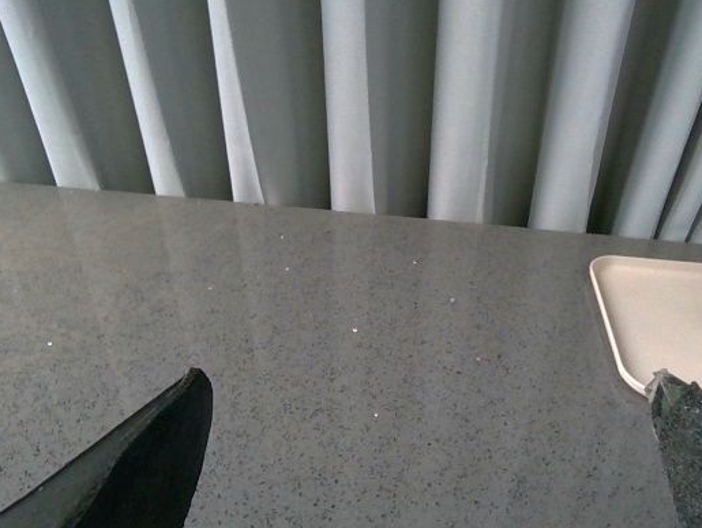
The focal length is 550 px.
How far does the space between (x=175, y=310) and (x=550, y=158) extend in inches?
17.89

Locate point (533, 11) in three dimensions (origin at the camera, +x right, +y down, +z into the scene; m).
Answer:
(0.192, -0.264, 0.563)

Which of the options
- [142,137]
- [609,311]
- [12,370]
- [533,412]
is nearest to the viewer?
[533,412]

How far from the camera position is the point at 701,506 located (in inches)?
3.23

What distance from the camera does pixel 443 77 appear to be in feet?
1.97

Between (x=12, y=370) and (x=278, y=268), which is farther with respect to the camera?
(x=278, y=268)

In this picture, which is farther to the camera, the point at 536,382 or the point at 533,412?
the point at 536,382

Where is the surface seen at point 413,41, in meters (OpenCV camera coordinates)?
(0.071, -0.250, 0.612)

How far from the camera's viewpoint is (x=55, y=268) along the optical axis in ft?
2.04

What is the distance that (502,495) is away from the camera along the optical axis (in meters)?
0.35

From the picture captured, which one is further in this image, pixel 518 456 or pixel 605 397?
pixel 605 397

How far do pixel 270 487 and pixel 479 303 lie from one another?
28.1 centimetres

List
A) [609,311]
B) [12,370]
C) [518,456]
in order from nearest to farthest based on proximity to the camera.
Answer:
1. [518,456]
2. [12,370]
3. [609,311]

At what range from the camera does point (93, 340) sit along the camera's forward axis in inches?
19.84

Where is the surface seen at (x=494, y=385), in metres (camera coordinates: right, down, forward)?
(0.118, 0.100, 0.440)

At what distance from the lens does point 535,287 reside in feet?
1.86

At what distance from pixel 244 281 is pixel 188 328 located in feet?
0.30

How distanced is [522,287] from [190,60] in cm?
48.3

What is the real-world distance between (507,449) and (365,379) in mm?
126

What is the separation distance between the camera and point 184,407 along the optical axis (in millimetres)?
87

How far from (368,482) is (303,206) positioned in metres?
0.47

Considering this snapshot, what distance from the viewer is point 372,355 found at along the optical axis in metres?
0.48

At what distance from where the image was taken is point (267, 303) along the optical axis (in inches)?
21.67
